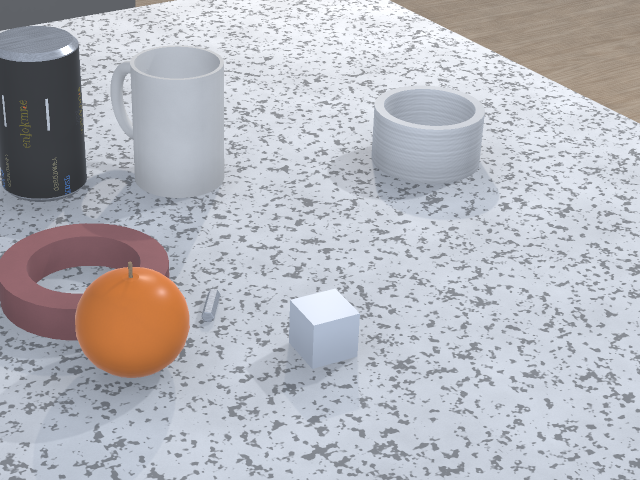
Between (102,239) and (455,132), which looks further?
(455,132)

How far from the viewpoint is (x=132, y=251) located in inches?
34.86

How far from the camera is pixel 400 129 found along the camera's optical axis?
102.4cm

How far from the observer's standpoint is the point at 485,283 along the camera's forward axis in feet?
2.970

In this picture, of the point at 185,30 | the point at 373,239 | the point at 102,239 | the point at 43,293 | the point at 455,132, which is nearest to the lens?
the point at 43,293

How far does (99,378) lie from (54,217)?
21.5 cm

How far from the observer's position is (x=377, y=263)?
0.924 m

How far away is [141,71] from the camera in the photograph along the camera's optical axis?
1.003 metres

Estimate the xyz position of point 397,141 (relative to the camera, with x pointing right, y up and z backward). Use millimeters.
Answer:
(63, 80, -1031)

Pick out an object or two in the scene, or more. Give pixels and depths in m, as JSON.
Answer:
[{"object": "can", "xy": [41, 114], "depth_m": 0.949}]

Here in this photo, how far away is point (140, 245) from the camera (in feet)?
2.910

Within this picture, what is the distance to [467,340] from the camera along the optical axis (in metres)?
0.841

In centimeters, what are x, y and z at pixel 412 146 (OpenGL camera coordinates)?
(7.4, 7.5, -102.6)

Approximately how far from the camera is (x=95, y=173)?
1.034 m

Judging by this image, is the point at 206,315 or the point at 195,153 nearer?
the point at 206,315

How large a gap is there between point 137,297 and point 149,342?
2.8 centimetres

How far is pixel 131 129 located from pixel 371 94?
0.847 ft

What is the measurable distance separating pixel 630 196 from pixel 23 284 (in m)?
0.490
